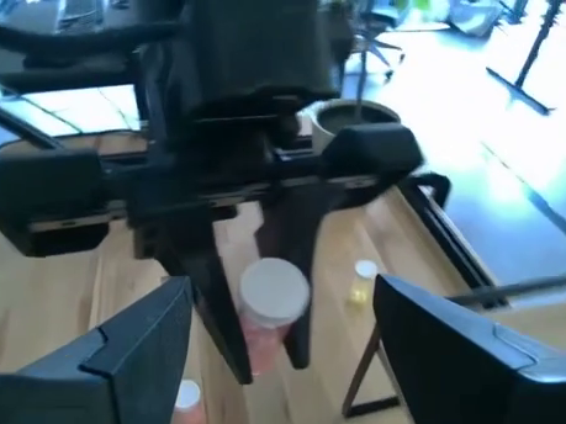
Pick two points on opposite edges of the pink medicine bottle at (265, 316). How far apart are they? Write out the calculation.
Real size ≈ 2.5 cm
Endpoints: (239, 316), (300, 316)
Size in the image = 300 - 239 = 61 px
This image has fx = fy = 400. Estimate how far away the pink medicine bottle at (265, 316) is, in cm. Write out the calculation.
Depth = focal length × real size / size in the image = 400 × 2.5 / 61 = 16.4 cm
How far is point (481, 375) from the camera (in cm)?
6.5
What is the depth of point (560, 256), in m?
1.706
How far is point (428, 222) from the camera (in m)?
0.615
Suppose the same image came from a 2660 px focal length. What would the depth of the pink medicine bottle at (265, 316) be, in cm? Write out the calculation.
Depth = focal length × real size / size in the image = 2660 × 2.5 / 61 = 109.0 cm
